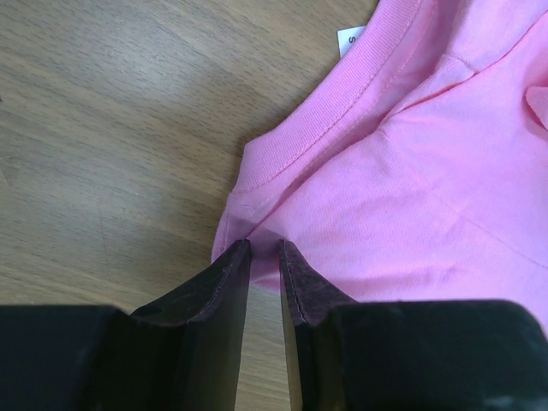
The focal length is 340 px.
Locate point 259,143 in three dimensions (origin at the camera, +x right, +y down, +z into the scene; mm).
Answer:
(-7, -28, 139)

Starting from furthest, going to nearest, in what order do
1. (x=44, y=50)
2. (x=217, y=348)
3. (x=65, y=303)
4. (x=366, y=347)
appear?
(x=65, y=303), (x=44, y=50), (x=217, y=348), (x=366, y=347)

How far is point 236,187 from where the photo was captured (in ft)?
0.46

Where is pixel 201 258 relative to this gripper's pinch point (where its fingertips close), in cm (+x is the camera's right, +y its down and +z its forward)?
(-2.8, 0.5, 0.1)

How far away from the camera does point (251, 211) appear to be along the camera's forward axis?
0.14 metres

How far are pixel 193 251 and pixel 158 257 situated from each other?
1.5 centimetres

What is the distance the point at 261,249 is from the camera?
0.488ft

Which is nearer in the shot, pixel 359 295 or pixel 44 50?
pixel 44 50

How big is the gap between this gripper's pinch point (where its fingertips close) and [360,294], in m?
0.05

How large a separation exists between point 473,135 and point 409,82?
37mm

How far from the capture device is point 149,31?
122mm

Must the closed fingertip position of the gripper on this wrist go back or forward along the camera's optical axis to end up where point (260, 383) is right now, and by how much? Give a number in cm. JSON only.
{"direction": "forward", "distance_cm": 3.0}

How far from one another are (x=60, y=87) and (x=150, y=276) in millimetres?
83

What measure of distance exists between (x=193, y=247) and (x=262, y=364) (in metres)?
0.08

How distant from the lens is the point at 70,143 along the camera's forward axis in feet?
0.42

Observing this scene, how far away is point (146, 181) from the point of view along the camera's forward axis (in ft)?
0.45

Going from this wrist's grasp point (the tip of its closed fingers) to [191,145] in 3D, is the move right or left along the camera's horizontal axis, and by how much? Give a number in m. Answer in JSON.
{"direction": "left", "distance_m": 0.029}

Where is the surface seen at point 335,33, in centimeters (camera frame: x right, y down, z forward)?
(2.4, -7.2, 13.5)

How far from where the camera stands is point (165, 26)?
0.12 metres

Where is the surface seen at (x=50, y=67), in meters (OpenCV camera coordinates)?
(-0.081, -0.051, 0.118)

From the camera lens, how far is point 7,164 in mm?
124

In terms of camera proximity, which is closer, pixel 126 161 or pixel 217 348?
pixel 217 348

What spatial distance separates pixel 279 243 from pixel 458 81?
3.81 inches

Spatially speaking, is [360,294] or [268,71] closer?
[268,71]

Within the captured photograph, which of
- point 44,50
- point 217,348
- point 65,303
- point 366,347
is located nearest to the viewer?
point 366,347

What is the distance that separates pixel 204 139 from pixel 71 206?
6.0cm

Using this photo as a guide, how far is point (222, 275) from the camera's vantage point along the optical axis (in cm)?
10.0
